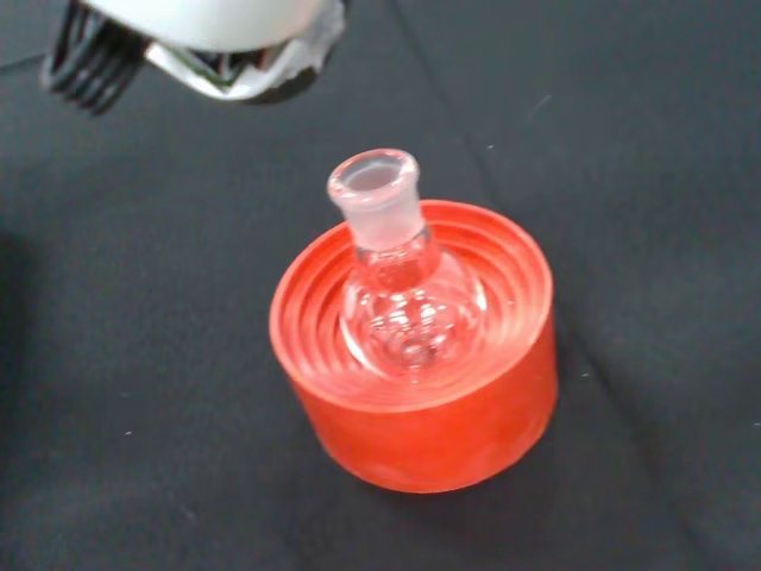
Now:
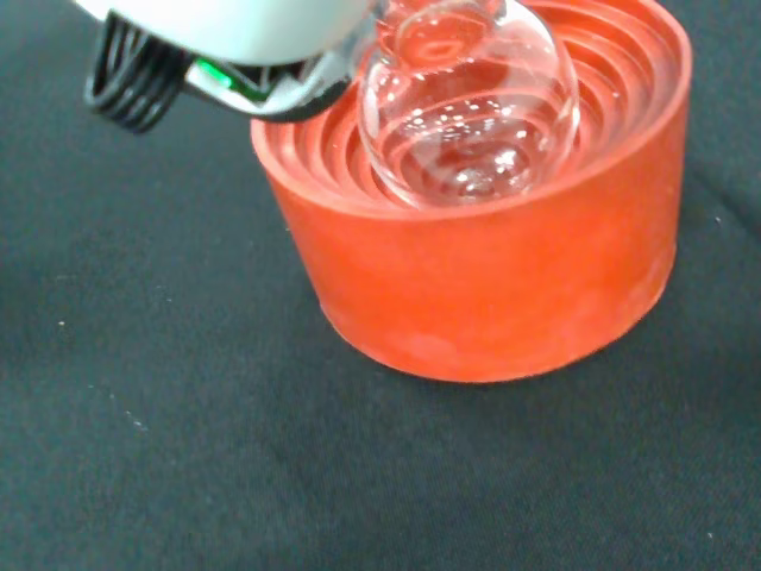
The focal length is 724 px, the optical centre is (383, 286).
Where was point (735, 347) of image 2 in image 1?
[585, 473]
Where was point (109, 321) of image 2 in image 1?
[164, 433]
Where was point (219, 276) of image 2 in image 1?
[242, 399]
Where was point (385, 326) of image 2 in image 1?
[358, 458]
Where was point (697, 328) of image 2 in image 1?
[563, 458]
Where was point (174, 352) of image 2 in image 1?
[212, 460]
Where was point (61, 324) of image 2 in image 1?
[128, 433]
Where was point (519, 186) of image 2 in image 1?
[446, 366]
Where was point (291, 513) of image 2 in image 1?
out of view
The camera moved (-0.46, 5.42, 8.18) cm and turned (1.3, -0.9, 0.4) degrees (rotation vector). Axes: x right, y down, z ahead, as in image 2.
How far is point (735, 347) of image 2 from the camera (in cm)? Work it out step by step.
In image 1: (585, 473)
Lens distortion: small
Corrected for the turn = (585, 473) rotated by (-1.3, 0.9, -0.4) degrees = (600, 490)
Parallax in y = 490 − 347 = 143 px
Pixels from centre = 490 − 286 = 204 px
Depth = (focal length × move down − pixels from centre × move ahead) ÷ parallax = (724 × 5.42 − 204 × 8.18) ÷ 143 = (3924.08 − 1668.72) ÷ 143 = 2255.36 ÷ 143 = 15.8 cm
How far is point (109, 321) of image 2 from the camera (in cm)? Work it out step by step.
In image 1: (164, 433)
Lens distortion: small
Corrected for the turn = (164, 433) rotated by (-1.3, 0.9, -0.4) degrees = (176, 451)
Parallax in y = 451 − 321 = 130 px
Pixels from centre = 451 − 286 = 165 px
Depth = (focal length × move down − pixels from centre × move ahead) ÷ parallax = (724 × 5.42 − 165 × 8.18) ÷ 130 = (3924.08 − 1349.7) ÷ 130 = 2574.38 ÷ 130 = 19.8 cm
